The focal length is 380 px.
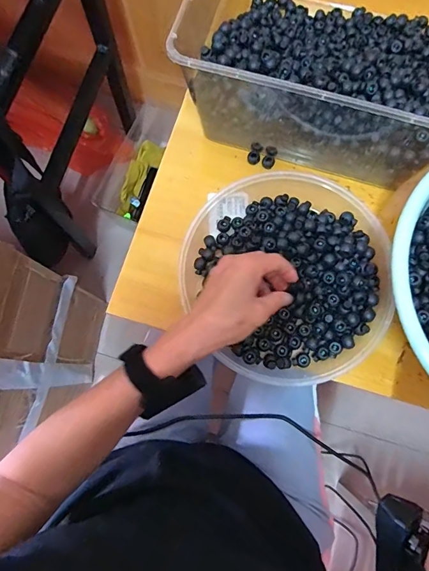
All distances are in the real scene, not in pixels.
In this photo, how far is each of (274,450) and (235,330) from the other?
243 millimetres

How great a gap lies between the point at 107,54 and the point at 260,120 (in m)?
0.495

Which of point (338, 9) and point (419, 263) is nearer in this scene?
point (419, 263)

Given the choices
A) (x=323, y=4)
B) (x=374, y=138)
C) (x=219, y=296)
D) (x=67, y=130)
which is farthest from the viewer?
(x=67, y=130)

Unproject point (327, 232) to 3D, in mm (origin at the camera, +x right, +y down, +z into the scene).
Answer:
(126, -60, 430)

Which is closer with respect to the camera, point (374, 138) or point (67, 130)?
point (374, 138)

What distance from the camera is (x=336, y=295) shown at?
1.364 ft

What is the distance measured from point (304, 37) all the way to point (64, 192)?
744mm

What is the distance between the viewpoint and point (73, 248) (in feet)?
3.072

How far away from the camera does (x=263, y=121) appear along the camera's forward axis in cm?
41.3

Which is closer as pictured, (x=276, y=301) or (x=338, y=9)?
(x=276, y=301)

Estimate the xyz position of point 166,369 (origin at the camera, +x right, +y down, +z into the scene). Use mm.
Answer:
(-40, 69, 317)

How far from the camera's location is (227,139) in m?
0.476

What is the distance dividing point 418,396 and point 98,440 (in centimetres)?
32.9

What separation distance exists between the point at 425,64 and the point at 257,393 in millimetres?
457

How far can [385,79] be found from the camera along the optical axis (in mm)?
440

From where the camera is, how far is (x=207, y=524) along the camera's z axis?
32.5 cm

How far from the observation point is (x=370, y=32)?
1.655 ft

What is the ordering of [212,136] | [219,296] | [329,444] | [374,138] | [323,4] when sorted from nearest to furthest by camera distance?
1. [219,296]
2. [374,138]
3. [212,136]
4. [323,4]
5. [329,444]

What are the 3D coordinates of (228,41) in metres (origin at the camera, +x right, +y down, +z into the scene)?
(0.016, -0.277, 0.435)

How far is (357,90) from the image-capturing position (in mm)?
430

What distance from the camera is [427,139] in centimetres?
39.9

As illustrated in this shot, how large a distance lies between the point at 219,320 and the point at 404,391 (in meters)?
0.240
